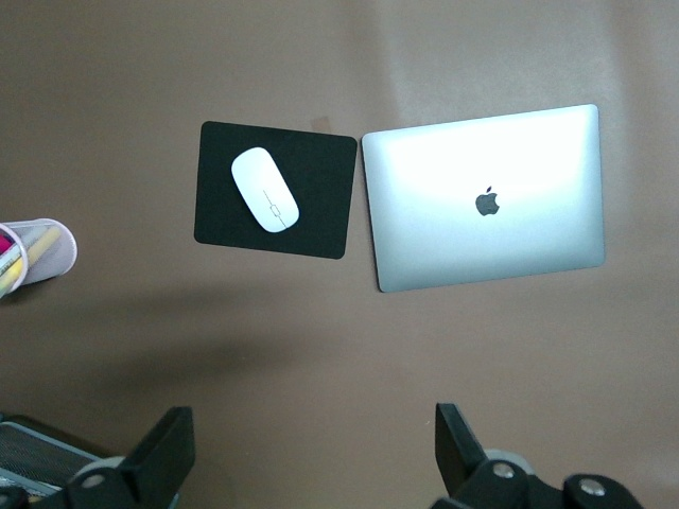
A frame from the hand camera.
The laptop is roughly 0.210 m across.
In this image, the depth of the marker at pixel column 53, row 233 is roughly 0.536 m.
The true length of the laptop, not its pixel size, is 0.303 m.
